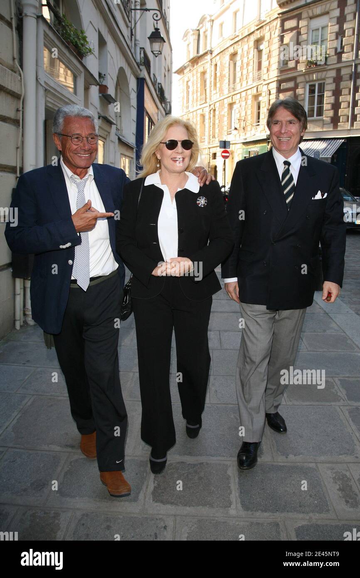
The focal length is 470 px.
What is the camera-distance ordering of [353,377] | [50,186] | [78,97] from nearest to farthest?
[50,186], [353,377], [78,97]

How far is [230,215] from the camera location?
3.16 metres

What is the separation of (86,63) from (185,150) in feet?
24.7

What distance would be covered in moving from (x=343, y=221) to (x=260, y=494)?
182 cm

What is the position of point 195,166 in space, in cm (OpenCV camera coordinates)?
(10, -81, 308)

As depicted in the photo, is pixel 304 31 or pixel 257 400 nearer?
pixel 257 400

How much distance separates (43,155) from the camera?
6219 mm

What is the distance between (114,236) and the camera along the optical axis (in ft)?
9.46

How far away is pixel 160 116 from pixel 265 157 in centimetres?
2766

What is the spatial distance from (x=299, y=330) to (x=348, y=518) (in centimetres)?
120

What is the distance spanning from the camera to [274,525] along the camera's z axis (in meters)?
2.45

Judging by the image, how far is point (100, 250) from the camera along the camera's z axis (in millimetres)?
2807

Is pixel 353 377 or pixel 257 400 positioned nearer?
pixel 257 400

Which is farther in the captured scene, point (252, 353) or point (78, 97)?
point (78, 97)

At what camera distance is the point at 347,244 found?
1427cm

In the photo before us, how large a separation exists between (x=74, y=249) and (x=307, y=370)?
113 inches

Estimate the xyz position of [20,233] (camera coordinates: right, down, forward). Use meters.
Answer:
(-0.89, -0.31, 2.59)

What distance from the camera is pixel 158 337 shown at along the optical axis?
288 centimetres

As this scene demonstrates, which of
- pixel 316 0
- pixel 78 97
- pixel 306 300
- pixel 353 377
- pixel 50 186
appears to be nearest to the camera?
pixel 50 186

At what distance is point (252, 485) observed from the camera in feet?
9.20

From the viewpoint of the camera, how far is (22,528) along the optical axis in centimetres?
242

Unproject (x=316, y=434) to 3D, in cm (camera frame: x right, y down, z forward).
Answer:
(100, 107, 340)

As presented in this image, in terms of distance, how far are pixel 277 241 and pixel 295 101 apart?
88cm
